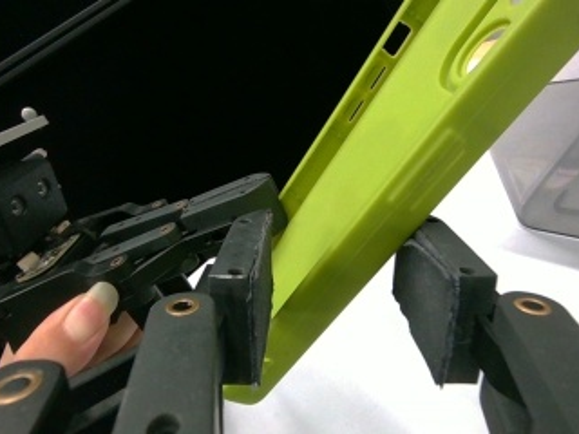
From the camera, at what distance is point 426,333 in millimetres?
80

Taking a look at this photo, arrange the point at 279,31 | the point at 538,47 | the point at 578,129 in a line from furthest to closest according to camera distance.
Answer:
the point at 279,31 > the point at 578,129 > the point at 538,47

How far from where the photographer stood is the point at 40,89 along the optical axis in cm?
93.2

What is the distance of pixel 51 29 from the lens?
917mm

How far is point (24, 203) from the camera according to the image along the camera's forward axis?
0.173m

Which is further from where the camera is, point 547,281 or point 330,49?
point 330,49

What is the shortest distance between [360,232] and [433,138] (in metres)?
0.025

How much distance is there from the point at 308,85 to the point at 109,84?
0.649 metres

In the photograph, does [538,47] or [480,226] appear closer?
[538,47]

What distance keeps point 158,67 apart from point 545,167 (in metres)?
1.063

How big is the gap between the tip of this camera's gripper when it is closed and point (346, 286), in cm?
2.1

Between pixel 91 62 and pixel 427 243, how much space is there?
3.592ft

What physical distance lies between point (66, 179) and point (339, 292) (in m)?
1.080

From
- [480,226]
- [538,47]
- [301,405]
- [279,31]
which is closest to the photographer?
[538,47]

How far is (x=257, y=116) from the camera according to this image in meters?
1.277

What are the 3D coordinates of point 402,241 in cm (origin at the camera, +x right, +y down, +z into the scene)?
(2.5, 0.5, 8.7)

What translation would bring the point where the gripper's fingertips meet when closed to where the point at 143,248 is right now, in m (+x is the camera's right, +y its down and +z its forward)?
(-0.069, 0.006, 0.043)

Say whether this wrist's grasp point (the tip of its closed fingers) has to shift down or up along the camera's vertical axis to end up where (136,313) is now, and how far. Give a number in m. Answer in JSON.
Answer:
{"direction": "down", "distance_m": 0.032}

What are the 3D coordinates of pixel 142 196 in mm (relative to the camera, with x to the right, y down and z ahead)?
(-407, -57, 1099)

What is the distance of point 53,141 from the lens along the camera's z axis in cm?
97.0

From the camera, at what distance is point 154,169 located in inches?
43.67

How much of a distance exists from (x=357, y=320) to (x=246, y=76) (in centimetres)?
111.3

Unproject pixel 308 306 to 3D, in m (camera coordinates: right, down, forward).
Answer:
(0.005, 0.022, 0.097)

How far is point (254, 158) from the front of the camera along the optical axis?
1291 mm

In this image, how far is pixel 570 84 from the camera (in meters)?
0.152

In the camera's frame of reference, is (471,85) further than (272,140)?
No

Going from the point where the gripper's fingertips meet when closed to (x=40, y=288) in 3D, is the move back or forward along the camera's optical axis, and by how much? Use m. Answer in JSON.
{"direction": "forward", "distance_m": 0.038}
